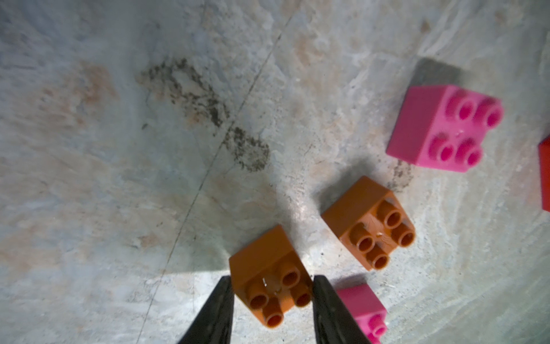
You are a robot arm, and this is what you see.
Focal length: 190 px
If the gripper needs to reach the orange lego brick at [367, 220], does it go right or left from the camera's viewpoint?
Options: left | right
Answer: right
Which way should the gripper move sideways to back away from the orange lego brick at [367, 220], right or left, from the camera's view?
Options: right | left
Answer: left
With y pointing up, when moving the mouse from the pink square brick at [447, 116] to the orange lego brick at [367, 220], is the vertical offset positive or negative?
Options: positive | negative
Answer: negative
